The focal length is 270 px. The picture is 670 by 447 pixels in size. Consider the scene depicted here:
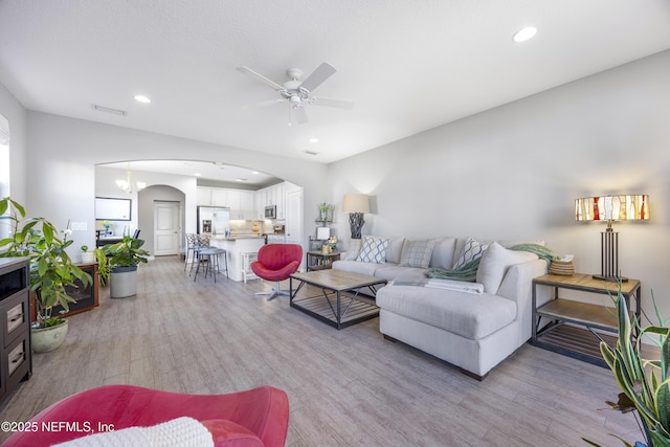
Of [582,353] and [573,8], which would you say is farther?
[582,353]

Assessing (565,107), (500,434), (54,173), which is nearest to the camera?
(500,434)

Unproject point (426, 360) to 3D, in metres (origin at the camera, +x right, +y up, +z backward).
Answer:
(0.79, -1.18, -2.28)

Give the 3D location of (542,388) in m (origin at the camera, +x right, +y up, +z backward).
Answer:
(1.47, -1.17, -1.88)

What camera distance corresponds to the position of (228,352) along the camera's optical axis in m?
2.45

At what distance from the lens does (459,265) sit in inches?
133

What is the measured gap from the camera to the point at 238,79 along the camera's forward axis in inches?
108

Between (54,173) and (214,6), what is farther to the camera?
(54,173)

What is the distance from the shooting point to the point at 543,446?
55.6 inches

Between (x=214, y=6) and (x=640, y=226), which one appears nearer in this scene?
(x=214, y=6)

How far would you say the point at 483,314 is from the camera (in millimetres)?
1966

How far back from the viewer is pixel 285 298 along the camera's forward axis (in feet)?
13.6

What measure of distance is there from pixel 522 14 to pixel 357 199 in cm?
342

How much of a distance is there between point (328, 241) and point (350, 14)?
4.28 meters

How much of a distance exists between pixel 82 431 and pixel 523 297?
2.93 m

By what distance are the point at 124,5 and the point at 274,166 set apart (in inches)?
146

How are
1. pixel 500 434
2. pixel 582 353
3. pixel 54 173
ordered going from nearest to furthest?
1. pixel 500 434
2. pixel 582 353
3. pixel 54 173

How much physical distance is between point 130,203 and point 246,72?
7.24m

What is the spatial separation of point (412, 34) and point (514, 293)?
2322mm

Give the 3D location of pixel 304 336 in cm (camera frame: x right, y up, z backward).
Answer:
(-32, -117, -276)

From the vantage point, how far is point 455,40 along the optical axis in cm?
219

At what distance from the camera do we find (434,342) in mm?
2215

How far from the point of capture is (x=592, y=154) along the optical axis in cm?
276
